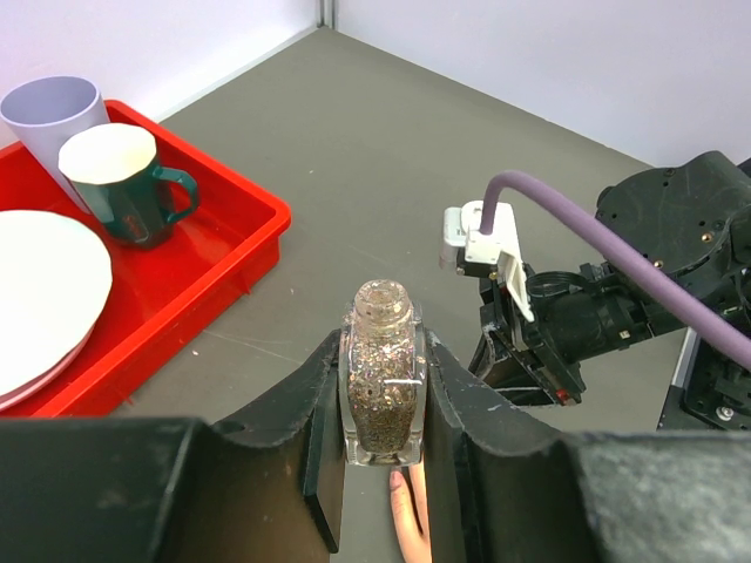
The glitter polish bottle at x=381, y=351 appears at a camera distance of 10 cm.
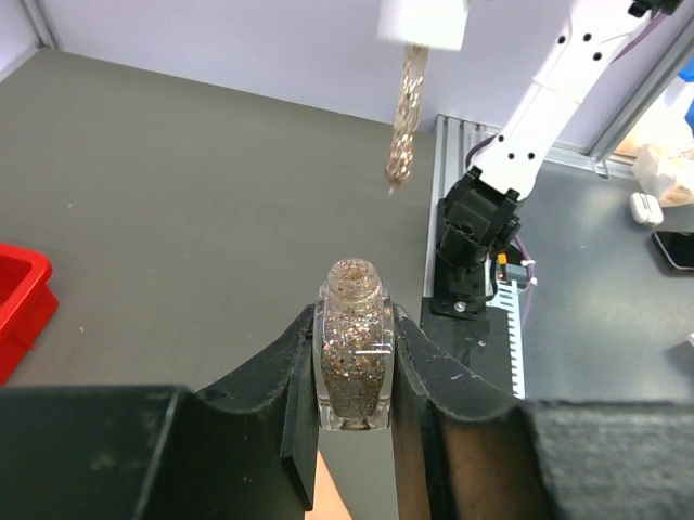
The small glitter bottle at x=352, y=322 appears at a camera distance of 10 cm.
